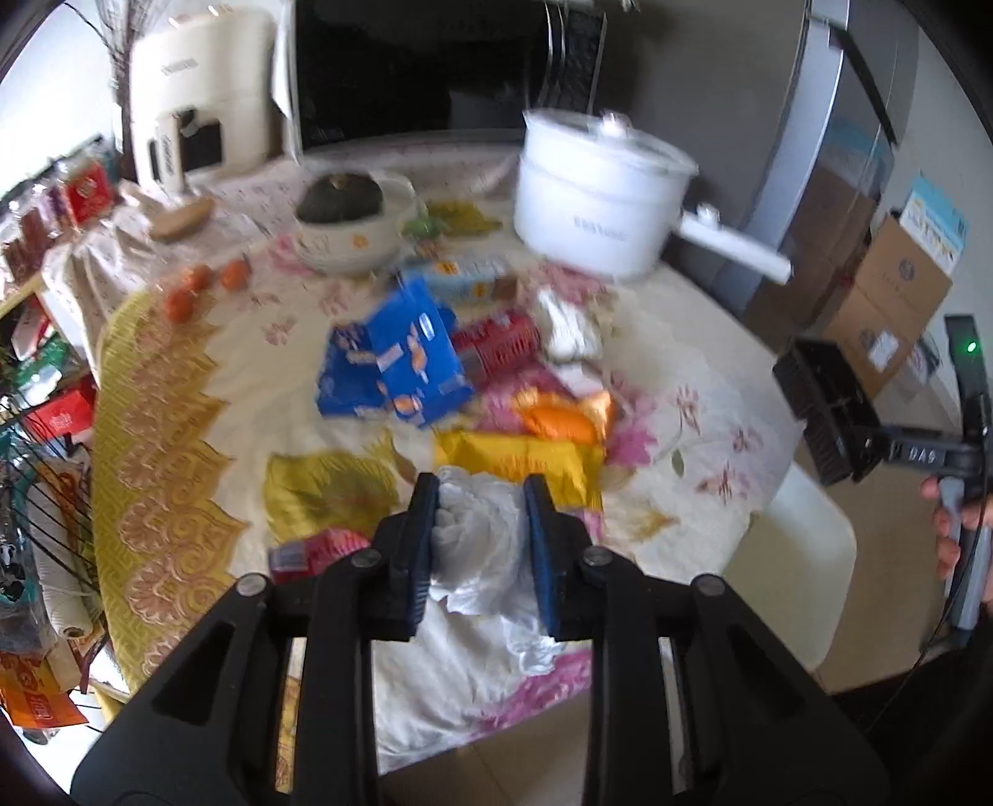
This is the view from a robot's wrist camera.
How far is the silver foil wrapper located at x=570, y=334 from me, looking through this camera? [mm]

324

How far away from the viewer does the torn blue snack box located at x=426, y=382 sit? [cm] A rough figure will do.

27

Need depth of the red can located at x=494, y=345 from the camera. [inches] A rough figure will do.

12

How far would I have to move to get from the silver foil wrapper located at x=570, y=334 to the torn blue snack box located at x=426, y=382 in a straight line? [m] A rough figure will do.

0.14

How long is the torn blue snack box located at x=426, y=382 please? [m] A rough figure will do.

0.10

